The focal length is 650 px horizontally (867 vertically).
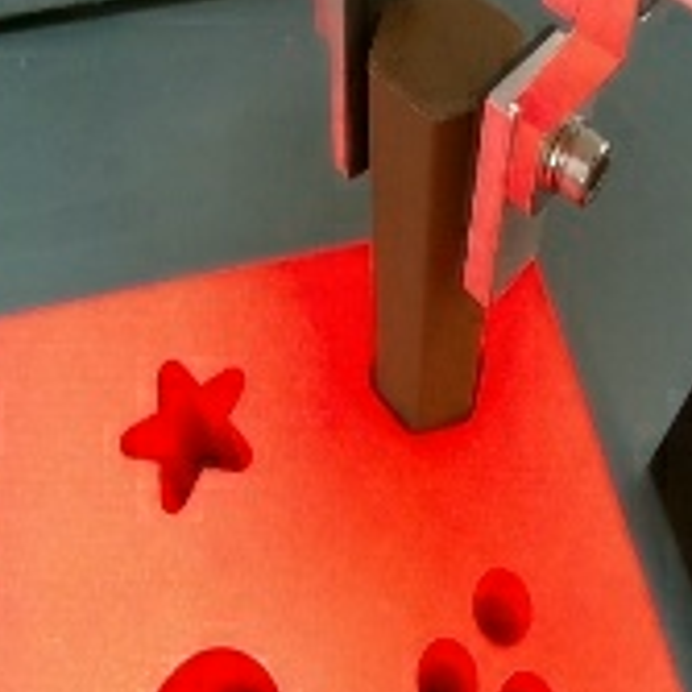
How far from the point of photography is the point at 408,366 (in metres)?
0.172

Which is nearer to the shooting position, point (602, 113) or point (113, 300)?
point (113, 300)

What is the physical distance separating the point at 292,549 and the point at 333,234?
0.448 ft

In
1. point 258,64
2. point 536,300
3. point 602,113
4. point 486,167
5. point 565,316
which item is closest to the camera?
point 486,167

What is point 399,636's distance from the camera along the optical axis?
16.6 centimetres

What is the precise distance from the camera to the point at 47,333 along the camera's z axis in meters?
0.209

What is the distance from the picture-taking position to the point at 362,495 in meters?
0.182

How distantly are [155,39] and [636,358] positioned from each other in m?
0.269

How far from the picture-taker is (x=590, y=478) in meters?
0.182

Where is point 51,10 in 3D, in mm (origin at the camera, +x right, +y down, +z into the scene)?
(-157, -135, 354)

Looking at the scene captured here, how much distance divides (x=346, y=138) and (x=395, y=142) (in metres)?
0.017

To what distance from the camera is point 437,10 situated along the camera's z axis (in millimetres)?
133

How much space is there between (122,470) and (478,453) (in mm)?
101

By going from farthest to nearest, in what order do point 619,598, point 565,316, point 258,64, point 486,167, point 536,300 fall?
1. point 258,64
2. point 565,316
3. point 536,300
4. point 619,598
5. point 486,167

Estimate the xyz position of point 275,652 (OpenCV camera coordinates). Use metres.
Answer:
(-0.017, 0.058, 0.165)

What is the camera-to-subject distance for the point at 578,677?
6.28 inches

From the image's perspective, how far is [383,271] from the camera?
6.28 inches

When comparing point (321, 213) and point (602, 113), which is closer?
point (321, 213)

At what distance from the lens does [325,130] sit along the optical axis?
1.037 ft

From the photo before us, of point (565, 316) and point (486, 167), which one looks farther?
point (565, 316)

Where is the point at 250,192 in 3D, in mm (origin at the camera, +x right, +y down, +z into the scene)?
(-43, -53, 300)

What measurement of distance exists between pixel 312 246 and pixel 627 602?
6.70 inches

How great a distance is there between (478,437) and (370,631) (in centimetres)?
5.3
